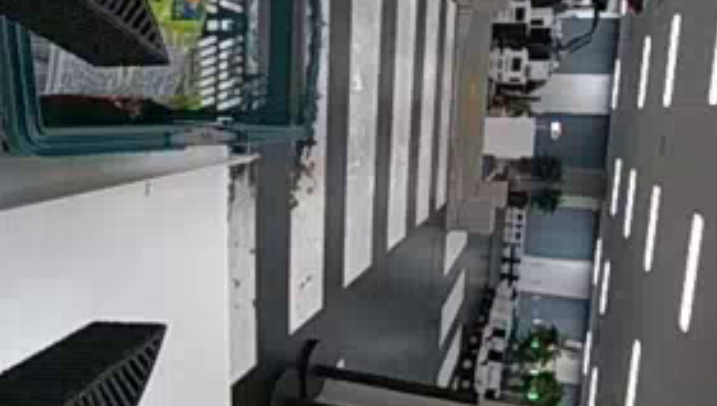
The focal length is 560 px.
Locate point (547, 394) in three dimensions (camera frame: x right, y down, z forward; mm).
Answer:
(3437, 3491, 10111)

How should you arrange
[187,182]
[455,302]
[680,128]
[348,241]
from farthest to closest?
[455,302]
[680,128]
[348,241]
[187,182]

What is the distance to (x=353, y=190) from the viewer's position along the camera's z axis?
3377mm

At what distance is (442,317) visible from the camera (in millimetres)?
7119

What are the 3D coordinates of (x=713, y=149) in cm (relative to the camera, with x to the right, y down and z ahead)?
(355.2, -53.9, 550.4)

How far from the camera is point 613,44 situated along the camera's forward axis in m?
13.398

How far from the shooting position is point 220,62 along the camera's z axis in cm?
50.4

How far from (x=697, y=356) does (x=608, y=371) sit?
556.9cm

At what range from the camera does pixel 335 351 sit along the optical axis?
10.971 feet

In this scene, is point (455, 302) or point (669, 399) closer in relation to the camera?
point (669, 399)

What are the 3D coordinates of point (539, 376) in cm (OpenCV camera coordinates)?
(335.9, 322.3, 1029.9)

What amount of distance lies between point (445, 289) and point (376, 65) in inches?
168.57

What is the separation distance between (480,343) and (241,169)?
28.019 ft

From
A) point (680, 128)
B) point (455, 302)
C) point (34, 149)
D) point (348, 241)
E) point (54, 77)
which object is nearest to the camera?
point (34, 149)

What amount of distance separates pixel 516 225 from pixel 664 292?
7.866 metres

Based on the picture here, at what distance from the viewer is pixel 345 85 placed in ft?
10.148

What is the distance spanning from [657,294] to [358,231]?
221.46 inches

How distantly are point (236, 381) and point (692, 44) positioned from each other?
22.631ft

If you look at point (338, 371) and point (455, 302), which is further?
point (455, 302)

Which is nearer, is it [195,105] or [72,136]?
[72,136]

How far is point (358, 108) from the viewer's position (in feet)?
10.972

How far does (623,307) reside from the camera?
9.666 metres

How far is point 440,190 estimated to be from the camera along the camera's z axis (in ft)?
20.244
